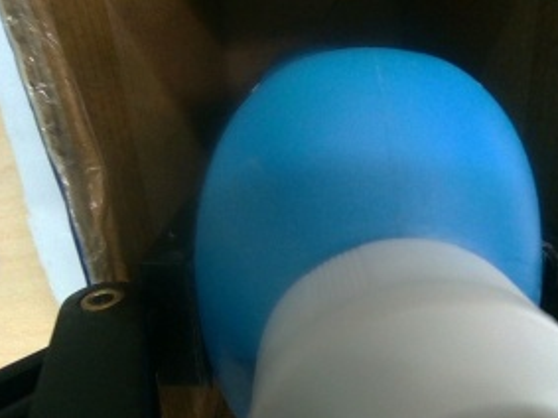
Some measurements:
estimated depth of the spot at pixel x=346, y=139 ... 2.8 inches
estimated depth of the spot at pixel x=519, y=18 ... 3.7 inches
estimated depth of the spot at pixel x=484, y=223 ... 2.8 inches
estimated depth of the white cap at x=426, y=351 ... 1.8 inches
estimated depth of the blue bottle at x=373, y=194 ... 2.7 inches
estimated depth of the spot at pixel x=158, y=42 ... 4.7 inches
